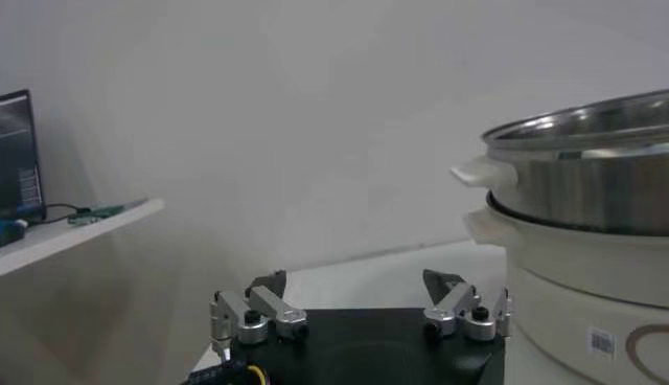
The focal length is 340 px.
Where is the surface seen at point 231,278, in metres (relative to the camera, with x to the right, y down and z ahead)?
(-0.231, 0.180, 0.743)

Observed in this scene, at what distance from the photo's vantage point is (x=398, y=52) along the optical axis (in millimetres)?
615

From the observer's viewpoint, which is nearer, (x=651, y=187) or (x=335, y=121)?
(x=651, y=187)

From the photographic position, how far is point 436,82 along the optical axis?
2.026ft

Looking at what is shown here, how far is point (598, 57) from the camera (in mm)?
576

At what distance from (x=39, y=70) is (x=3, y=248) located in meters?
0.478

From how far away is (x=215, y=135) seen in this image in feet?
2.251

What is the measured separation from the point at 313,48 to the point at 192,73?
9.57 inches

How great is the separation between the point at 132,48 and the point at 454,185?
685 mm

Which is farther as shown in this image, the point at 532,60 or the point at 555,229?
the point at 532,60

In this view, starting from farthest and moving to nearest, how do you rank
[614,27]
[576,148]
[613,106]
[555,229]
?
[614,27] > [613,106] > [555,229] > [576,148]

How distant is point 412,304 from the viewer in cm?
48.7

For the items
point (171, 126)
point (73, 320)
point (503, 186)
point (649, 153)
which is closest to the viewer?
point (649, 153)

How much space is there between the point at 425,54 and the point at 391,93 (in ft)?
0.291

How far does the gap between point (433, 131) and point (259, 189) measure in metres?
0.357

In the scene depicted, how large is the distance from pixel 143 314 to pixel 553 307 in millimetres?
822

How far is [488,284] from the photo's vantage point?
1.627ft

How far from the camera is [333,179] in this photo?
67.5 centimetres

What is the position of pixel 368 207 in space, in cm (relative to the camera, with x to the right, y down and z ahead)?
(6.0, 2.3, 67.8)

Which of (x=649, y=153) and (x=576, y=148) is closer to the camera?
(x=649, y=153)

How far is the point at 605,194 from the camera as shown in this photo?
0.786ft

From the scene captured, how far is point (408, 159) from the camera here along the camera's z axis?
2.137 feet

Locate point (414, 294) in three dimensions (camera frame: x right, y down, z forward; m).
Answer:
(0.114, 0.147, 0.511)
